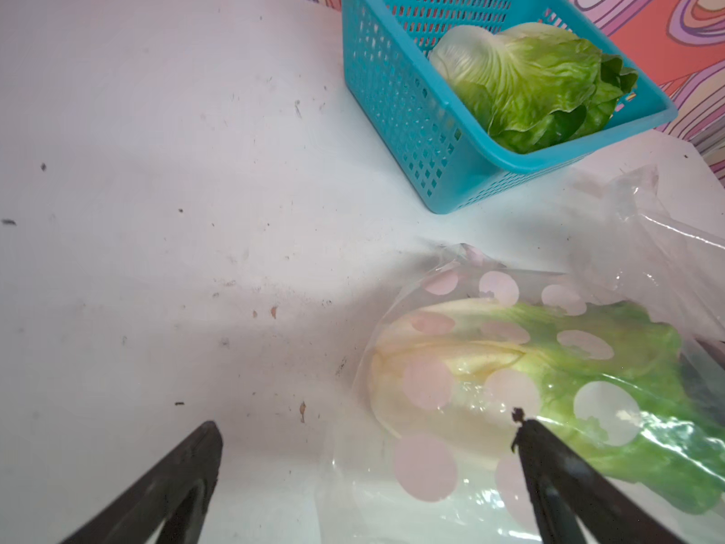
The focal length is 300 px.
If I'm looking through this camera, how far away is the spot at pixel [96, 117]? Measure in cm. Somewhere near 23.3 centimetres.
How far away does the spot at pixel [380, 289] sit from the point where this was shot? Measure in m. It's about 0.244 metres away.
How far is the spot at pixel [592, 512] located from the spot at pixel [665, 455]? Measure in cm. Around 13.1 centimetres.
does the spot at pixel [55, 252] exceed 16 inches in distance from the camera No.
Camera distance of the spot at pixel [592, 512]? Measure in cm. About 6.5 centimetres.
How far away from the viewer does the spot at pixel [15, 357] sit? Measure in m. It's roughly 0.161 metres from the lens.
